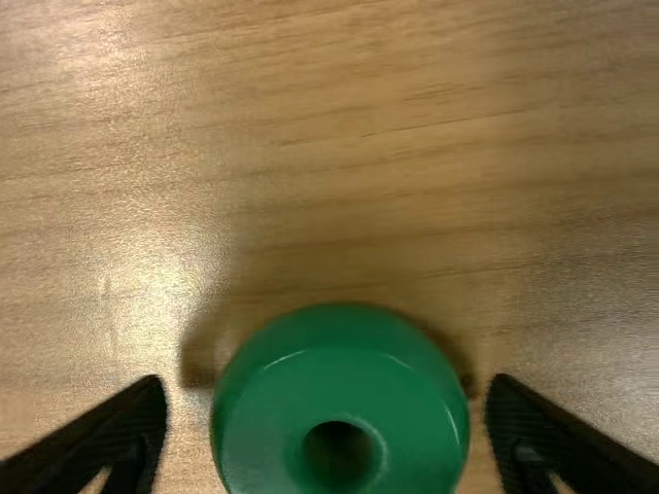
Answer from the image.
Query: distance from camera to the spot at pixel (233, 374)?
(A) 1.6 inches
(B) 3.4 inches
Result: (B) 3.4 inches
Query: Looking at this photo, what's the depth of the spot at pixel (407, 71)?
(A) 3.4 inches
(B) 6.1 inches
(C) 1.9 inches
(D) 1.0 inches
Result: (A) 3.4 inches
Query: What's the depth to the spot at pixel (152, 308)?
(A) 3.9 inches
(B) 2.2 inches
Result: (A) 3.9 inches
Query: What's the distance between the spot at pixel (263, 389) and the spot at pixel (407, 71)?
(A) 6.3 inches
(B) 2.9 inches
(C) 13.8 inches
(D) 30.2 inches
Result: (B) 2.9 inches
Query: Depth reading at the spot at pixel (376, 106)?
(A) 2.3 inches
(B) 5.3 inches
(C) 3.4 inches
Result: (C) 3.4 inches
